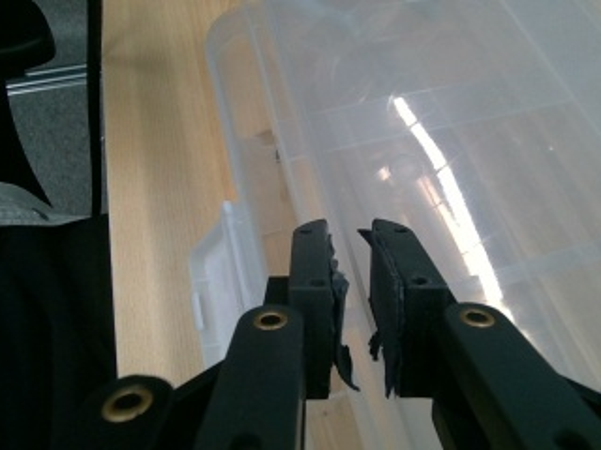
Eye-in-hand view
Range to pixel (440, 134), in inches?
Roughly 10.6 in.

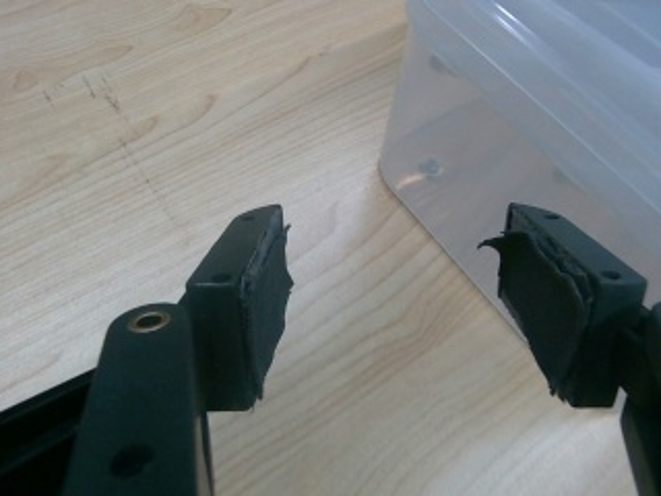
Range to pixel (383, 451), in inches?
Roughly 6.8 in.

